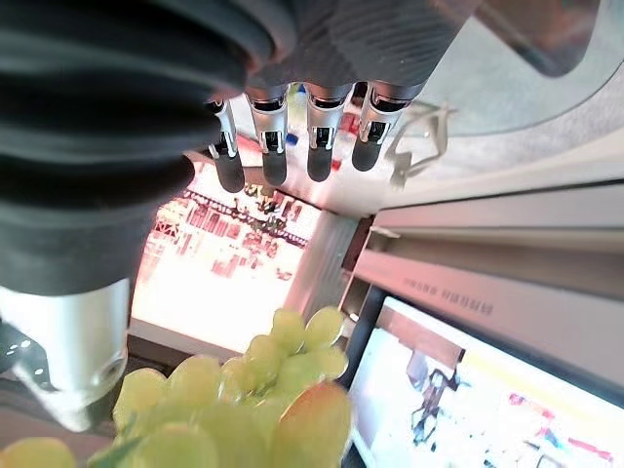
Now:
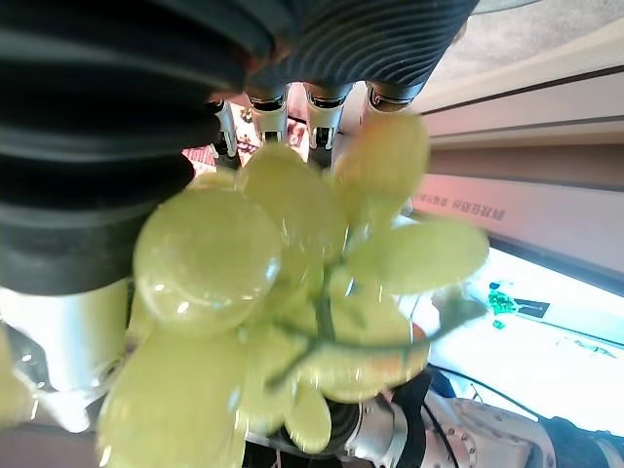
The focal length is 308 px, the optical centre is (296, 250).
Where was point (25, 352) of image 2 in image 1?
on the gripper
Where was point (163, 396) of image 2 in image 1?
out of view
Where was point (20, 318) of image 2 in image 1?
on the gripper
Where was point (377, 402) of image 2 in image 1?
out of view
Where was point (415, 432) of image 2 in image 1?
out of view
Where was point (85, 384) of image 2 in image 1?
on the gripper
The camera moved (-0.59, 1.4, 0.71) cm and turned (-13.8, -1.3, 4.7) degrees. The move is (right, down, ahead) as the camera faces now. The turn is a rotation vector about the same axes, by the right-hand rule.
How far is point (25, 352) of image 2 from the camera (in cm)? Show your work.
In image 1: it moves with the camera, so can't triangulate
Depth by eye ≈ 6.9 cm
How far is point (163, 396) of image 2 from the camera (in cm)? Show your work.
In image 1: out of view, so can't triangulate
Depth by eye ≈ 7.7 cm
